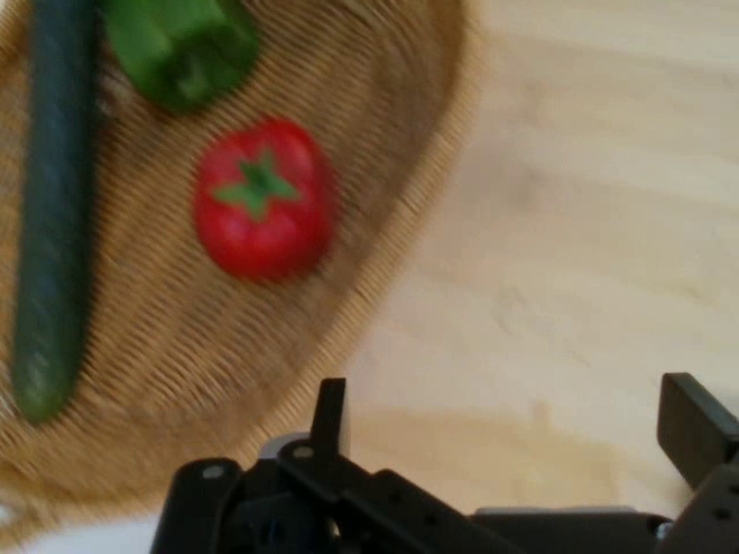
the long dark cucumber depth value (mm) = 367
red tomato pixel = (265, 199)
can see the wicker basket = YES.
